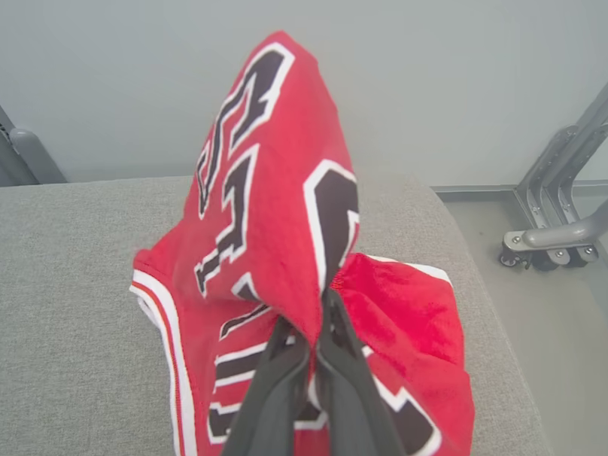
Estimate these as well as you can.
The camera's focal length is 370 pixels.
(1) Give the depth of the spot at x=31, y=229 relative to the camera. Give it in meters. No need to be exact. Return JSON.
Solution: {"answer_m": 0.35}
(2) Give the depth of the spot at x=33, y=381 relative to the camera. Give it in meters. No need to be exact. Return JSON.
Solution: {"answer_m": 0.26}
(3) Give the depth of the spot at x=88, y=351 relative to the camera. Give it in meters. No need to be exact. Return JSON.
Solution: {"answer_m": 0.28}
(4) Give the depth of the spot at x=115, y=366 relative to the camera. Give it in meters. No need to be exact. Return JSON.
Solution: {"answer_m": 0.27}
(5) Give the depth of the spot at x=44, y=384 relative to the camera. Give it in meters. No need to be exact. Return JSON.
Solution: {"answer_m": 0.26}
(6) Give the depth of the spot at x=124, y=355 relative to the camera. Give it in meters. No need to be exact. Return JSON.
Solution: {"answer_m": 0.28}
